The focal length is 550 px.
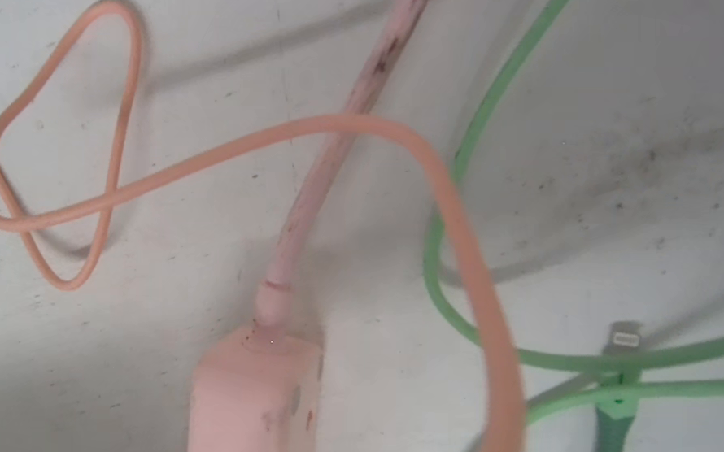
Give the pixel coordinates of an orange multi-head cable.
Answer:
(498,397)

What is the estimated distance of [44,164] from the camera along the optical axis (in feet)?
0.617

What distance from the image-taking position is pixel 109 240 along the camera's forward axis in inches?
7.32

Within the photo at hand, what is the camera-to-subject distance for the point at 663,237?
164 millimetres

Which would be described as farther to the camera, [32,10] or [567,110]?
[32,10]

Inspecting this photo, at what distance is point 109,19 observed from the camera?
182 millimetres

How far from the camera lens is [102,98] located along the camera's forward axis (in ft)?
0.603

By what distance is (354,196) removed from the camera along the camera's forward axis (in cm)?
17.4

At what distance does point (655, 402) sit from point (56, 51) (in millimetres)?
216

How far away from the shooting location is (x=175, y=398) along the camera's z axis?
18.6 cm

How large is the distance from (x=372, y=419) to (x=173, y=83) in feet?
0.402

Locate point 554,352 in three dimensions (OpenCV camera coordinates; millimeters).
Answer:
(53, 35, 169)

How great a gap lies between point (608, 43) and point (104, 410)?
0.194 m

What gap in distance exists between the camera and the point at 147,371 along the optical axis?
0.186 metres

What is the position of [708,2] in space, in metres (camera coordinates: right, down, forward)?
(0.081, -0.049, 0.162)

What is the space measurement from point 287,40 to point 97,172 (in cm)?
7.9

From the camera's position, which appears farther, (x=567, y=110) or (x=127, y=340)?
(x=127, y=340)
